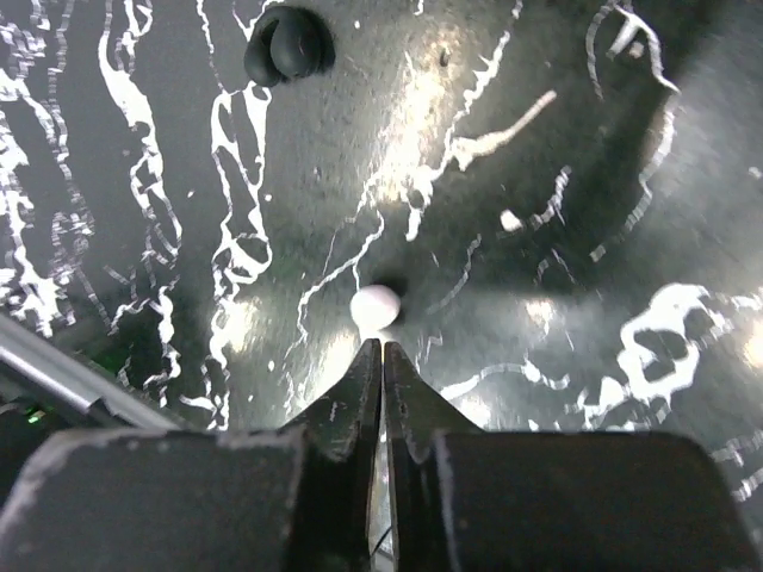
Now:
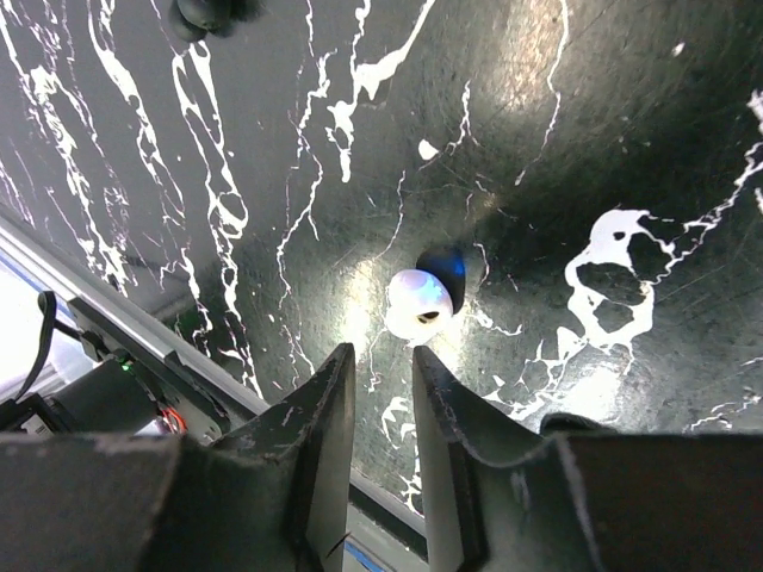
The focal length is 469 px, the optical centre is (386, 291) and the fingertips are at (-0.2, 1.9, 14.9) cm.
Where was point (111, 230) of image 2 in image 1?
[52, 260]
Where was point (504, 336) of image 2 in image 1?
[550, 386]
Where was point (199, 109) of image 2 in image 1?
[238, 148]
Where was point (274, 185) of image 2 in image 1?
[318, 233]
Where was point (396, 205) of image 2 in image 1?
[462, 264]
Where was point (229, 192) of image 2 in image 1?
[252, 234]
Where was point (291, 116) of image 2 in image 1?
[360, 171]
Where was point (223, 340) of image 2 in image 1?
[191, 387]
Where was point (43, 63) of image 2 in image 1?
[5, 67]
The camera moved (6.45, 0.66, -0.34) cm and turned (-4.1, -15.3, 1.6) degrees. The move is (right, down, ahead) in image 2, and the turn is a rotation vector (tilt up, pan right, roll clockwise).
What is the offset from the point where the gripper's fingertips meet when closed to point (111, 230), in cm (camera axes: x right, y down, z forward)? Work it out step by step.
Same point in image 1: (52, 260)
Lens distortion: small
Without the rotation = (52, 260) rotated by (4.1, 15.3, -1.6) degrees = (211, 239)
Disparity in x = 211 - 111 = 100 px
Pixels from centre = 211 - 386 = -175 px
Depth = (focal length * move right - pixels from centre * move ahead) / disparity = (469 * 6.45 - (-175) * (-0.34)) / 100 = (3025.05 - 59.5) / 100 = 2965.55 / 100 = 29.7 cm
Right of the camera ~ -17.6 cm
Down from the camera ~ -3.9 cm
Offset = (right, down, depth) - fingertips = (-17.6, -3.9, 29.7) - (-0.2, 1.9, 14.9) = (-17.4, -5.8, 14.8) cm
Between the fingers? no
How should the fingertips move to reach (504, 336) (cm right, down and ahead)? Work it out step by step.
Same point in image 1: (550, 386)
Lens distortion: small
Without the rotation = (550, 386) rotated by (4.1, 15.3, -1.6) degrees = (709, 355)
Disparity in x = 709 - 504 = 205 px
Pixels from centre = 709 - 386 = 323 px
Depth = (focal length * move right - pixels from centre * move ahead) / disparity = (469 * 6.45 - 323 * (-0.34)) / 205 = (3025.05 - (-109.82)) / 205 = 3134.87 / 205 = 15.3 cm
Right of the camera = (x - centre x) * depth / focal length = (504 - 386) * 15.3 / 469 = 3.8 cm
Down from the camera = (y - centre y) * depth / focal length = (336 - 291) * 15.3 / 469 = 1.5 cm
Offset = (right, down, depth) - fingertips = (3.8, 1.5, 15.3) - (-0.2, 1.9, 14.9) = (4.0, -0.4, 0.4) cm
Between the fingers? maybe
